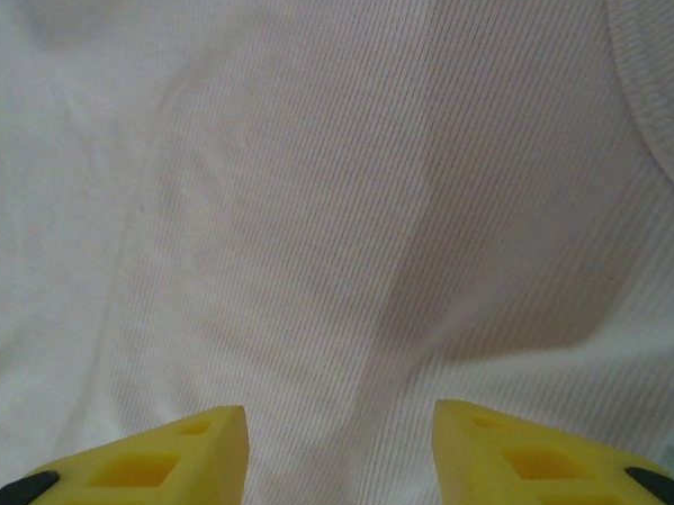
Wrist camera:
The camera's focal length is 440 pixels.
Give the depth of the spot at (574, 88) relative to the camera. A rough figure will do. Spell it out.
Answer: ninety-eight millimetres
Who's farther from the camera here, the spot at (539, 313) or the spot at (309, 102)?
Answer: the spot at (309, 102)
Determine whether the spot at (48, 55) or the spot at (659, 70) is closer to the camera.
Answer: the spot at (659, 70)
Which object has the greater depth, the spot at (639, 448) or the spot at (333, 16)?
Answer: the spot at (333, 16)
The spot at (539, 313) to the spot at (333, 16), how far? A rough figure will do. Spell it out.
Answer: ninety-four millimetres
